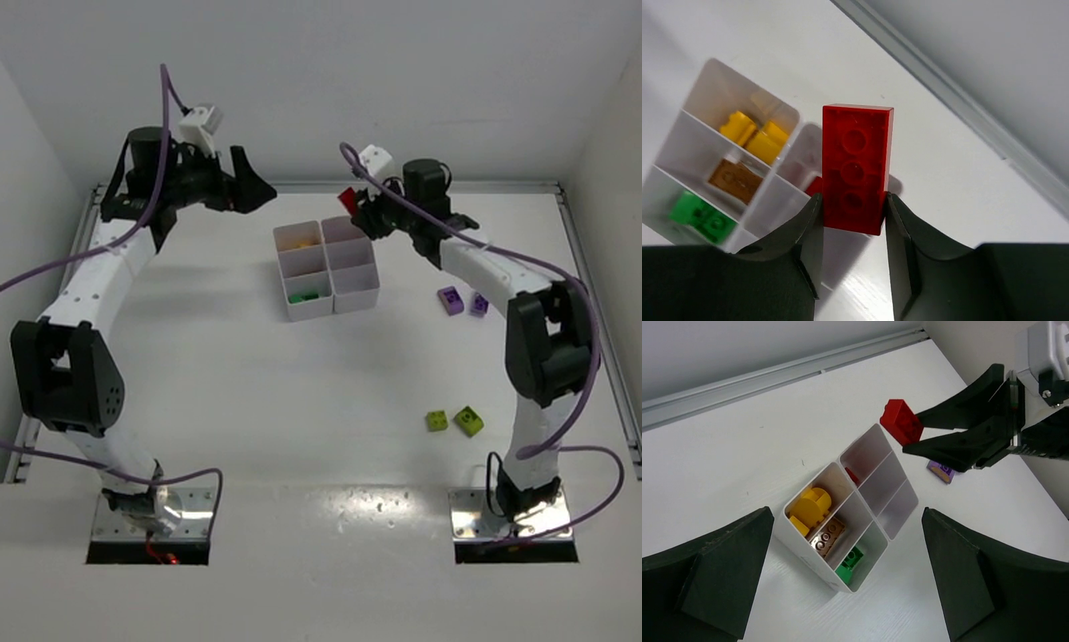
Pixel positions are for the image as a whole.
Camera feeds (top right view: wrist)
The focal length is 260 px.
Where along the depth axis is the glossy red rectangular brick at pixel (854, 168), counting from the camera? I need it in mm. 126 millimetres
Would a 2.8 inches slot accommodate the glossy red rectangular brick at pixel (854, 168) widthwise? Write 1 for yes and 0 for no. 1
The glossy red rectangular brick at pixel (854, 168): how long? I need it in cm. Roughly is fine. 6 centimetres
